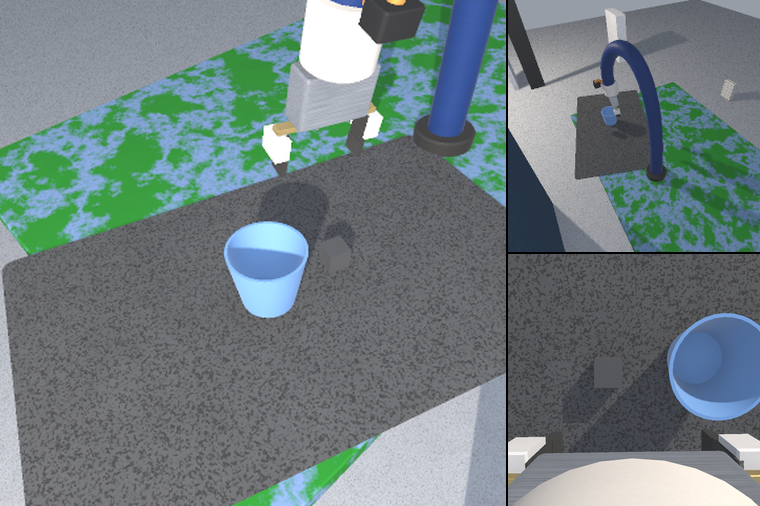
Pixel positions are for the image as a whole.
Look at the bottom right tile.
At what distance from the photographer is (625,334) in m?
0.29

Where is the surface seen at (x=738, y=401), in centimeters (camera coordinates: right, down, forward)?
(9.4, 1.9, 24.6)

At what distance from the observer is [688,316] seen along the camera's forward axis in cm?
29.2

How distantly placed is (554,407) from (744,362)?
20.3 centimetres

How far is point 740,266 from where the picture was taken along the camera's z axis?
285mm

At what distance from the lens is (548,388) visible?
11.63 inches

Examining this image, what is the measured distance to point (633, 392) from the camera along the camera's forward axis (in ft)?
0.99

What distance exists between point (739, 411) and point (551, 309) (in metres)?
0.21

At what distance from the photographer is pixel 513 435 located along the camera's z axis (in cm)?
30.3

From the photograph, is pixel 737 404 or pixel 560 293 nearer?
pixel 737 404

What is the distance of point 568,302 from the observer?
0.28 metres

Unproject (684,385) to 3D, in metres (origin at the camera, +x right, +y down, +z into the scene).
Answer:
(0.053, 0.005, 0.289)

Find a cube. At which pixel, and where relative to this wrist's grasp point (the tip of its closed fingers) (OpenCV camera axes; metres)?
(608, 372), offset (-0.024, -0.048, 0.104)

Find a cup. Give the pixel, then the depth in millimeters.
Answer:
(721,366), 298 millimeters

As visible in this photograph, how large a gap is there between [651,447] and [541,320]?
0.604 feet

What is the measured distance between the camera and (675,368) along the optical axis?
297mm

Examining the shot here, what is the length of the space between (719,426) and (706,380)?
59mm
